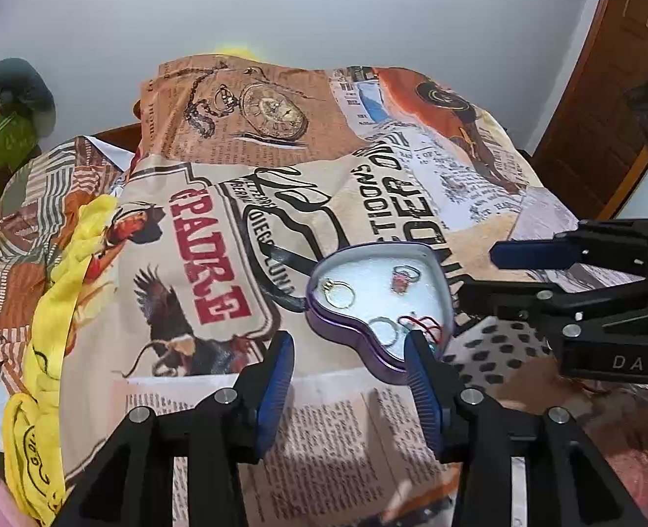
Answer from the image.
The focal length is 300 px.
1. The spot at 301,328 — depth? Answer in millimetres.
210 millimeters
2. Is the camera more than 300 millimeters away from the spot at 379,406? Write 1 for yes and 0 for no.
0
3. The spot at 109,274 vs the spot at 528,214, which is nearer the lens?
the spot at 109,274
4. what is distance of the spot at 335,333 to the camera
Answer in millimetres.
193 millimeters
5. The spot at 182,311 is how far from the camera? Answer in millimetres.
188 millimeters
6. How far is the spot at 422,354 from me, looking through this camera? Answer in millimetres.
100 millimeters
